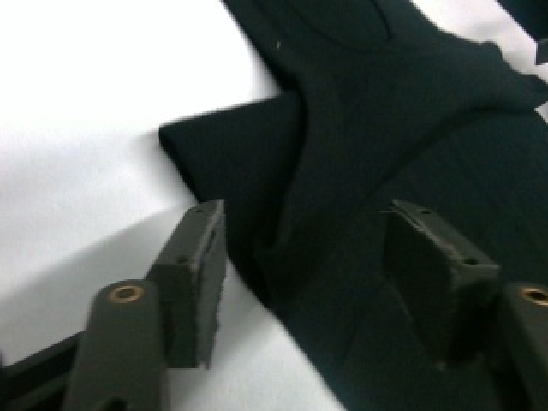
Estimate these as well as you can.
### For this image, is the spot at (36, 310) less than 200 mm away from the camera? Answer yes or no.
yes

### How far would I have to move to get from the spot at (24, 343) to the spot at (165, 196) in a straight line? Use a full sentence.
Measured point to point, the spot at (24, 343) and the spot at (165, 196) are 56 mm apart.

### What's the depth of the spot at (276, 95) in this frame? Use a full sentence.
Seen from the camera, the spot at (276, 95) lies at a depth of 174 mm.

